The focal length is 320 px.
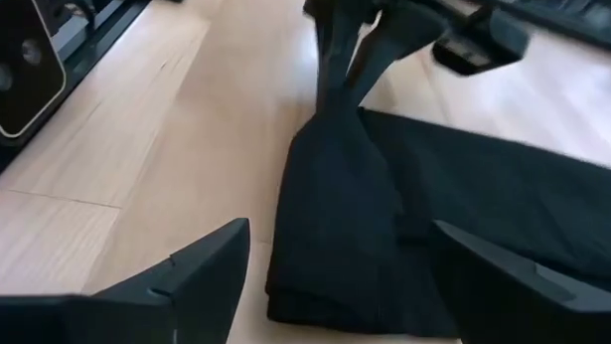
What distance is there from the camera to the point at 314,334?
114 mm

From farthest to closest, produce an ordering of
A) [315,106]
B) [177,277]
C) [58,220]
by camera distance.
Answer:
[315,106]
[58,220]
[177,277]

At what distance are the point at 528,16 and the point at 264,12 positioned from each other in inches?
17.73

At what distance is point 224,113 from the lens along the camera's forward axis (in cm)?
17.2

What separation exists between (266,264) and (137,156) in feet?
0.239

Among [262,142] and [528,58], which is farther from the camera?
[528,58]

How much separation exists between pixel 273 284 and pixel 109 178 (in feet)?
0.256

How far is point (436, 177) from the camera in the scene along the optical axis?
189 mm

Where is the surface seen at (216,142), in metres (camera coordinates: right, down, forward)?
(-0.043, -0.014, 0.158)

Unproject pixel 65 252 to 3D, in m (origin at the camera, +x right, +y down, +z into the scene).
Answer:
(-0.080, 0.027, 0.107)

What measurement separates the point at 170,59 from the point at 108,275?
5.13 inches

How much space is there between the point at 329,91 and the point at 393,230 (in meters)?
0.088

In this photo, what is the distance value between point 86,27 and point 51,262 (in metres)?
0.144

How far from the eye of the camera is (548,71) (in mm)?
385

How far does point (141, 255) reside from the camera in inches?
4.48

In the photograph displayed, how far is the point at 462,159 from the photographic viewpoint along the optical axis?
0.209 metres

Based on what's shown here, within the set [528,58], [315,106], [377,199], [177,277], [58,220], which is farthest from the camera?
[528,58]

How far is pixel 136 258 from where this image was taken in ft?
0.369

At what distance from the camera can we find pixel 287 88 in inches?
8.00

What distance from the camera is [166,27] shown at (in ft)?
0.682

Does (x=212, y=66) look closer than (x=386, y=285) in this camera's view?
No

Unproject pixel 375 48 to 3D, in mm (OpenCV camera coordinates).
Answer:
(41, -72, 187)

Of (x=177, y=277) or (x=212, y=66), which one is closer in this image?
(x=177, y=277)
